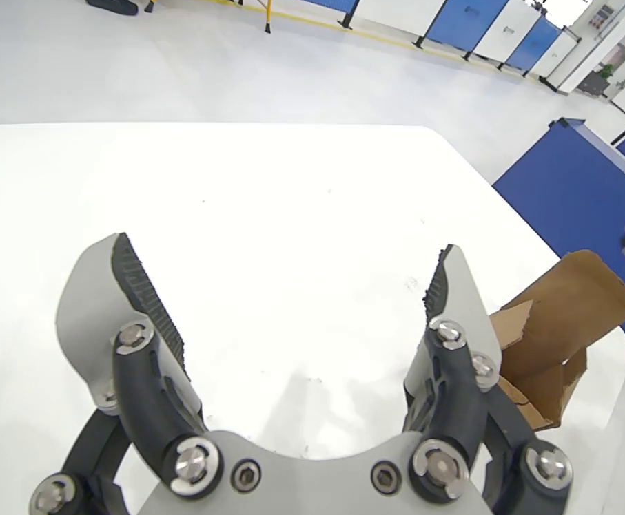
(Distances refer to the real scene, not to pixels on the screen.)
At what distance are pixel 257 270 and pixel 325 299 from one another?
0.08 m

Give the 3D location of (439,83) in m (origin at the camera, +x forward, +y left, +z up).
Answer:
(3.435, -1.375, 1.874)

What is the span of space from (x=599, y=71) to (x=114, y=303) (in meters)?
8.12

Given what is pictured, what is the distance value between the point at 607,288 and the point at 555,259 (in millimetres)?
401

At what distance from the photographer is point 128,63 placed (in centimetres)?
155.6

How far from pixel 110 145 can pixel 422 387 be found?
39.0cm

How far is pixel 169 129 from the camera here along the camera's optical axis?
398 mm

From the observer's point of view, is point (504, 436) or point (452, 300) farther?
point (452, 300)

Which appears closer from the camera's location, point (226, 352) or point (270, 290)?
point (226, 352)

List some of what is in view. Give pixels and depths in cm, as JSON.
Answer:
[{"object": "carton", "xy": [562, 322], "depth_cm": 30.0}]

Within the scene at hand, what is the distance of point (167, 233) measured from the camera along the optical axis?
315mm

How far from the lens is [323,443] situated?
263 millimetres

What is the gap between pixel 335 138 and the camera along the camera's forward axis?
549 mm

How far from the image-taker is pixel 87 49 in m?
1.49

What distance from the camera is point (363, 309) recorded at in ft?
1.18

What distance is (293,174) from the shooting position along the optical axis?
448mm

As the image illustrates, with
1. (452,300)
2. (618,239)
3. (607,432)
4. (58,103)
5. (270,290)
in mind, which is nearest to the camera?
(452,300)

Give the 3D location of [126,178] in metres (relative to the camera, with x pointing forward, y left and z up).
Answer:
(0.331, 0.190, 0.081)
